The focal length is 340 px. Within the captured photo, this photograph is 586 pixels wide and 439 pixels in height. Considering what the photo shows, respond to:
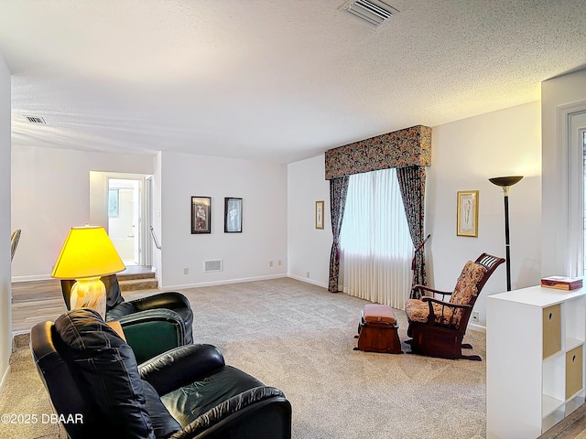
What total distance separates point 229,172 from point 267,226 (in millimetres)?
1487

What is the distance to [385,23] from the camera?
2.15 meters

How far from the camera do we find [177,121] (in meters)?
4.43

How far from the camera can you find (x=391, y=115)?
13.5ft

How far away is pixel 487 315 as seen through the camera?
7.18ft

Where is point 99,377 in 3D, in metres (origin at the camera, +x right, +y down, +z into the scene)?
(-0.66, 0.54, 1.15)

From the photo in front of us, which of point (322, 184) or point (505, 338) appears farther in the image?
point (322, 184)

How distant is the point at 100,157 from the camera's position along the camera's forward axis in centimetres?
668

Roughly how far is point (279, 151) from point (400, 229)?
2.70 metres

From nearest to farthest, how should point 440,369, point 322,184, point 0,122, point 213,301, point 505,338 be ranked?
point 505,338, point 0,122, point 440,369, point 213,301, point 322,184

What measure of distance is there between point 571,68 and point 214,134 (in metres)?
4.24

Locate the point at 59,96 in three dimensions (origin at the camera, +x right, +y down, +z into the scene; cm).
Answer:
(-242, -128, 348)

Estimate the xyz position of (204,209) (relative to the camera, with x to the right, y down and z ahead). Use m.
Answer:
(-1.81, -0.20, 6.86)

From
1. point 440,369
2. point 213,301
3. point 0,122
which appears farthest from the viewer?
point 213,301

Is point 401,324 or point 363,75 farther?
point 401,324

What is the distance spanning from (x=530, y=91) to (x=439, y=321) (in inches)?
96.1

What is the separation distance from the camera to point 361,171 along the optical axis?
5531mm

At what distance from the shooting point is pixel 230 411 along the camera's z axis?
1.42m

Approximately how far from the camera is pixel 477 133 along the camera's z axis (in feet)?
13.6

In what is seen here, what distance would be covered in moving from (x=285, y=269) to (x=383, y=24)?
626 centimetres

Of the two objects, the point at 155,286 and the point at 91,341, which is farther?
the point at 155,286

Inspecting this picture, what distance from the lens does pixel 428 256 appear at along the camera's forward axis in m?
4.71

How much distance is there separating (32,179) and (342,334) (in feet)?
20.5
